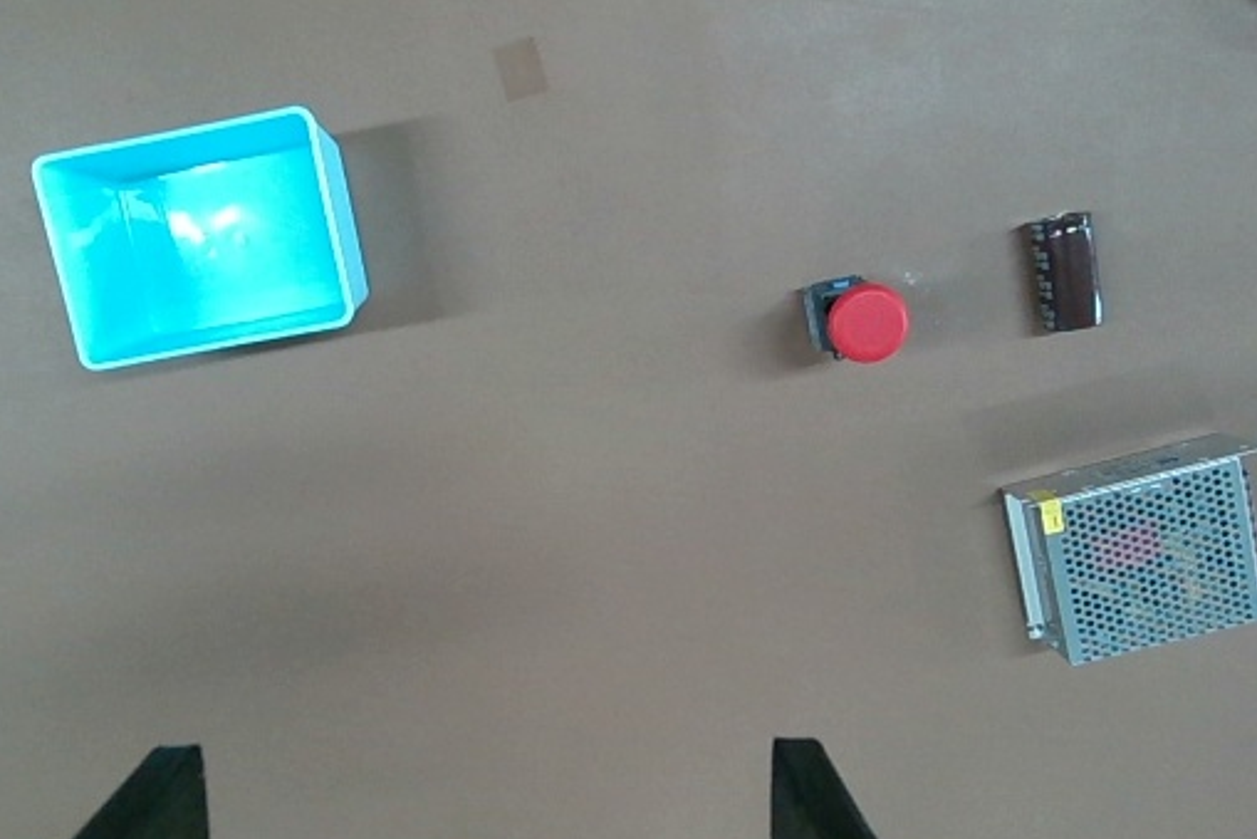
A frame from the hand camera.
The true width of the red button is 4.0 cm.
